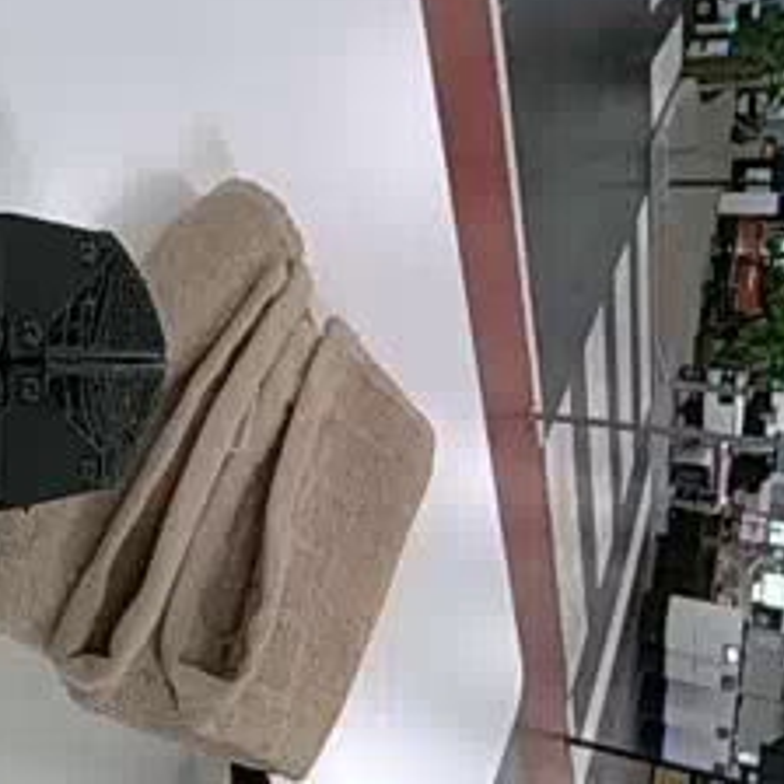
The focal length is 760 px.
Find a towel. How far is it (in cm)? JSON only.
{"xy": [351, 505], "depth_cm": 33.8}
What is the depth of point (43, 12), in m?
0.25
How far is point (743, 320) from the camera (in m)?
8.75
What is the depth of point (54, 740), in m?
0.29
